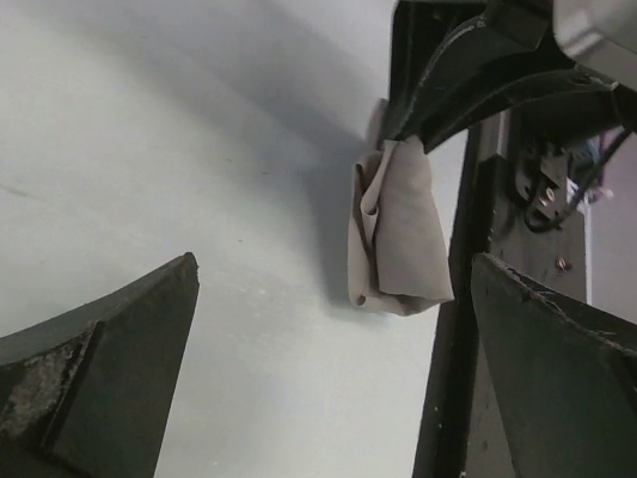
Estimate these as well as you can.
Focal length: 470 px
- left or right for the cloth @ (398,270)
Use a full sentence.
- The side of the gripper that the cloth is on is the right.
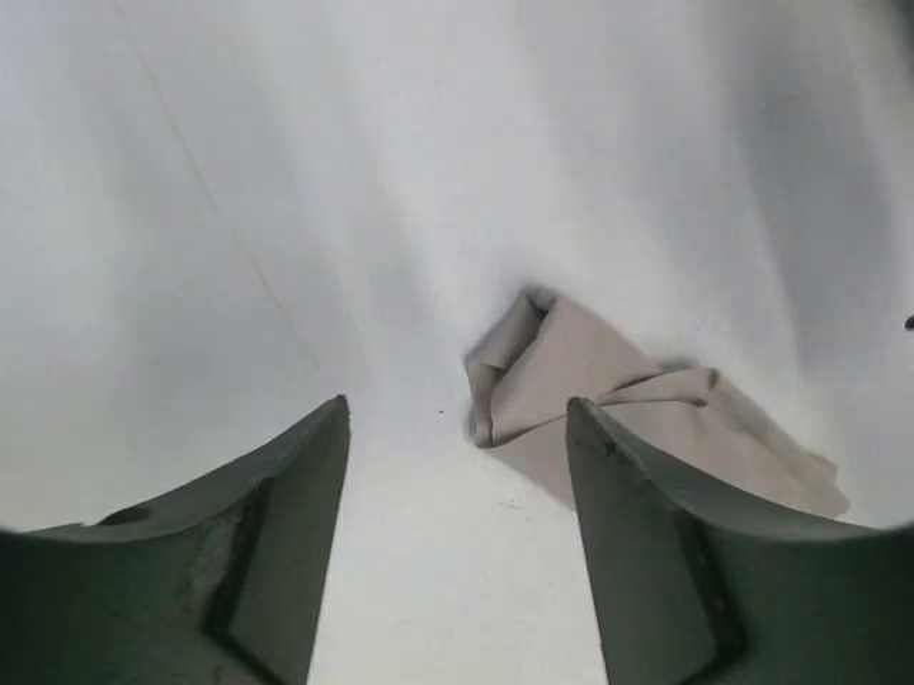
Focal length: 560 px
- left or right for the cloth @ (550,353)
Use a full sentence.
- The side of the gripper that the cloth is on is the right.
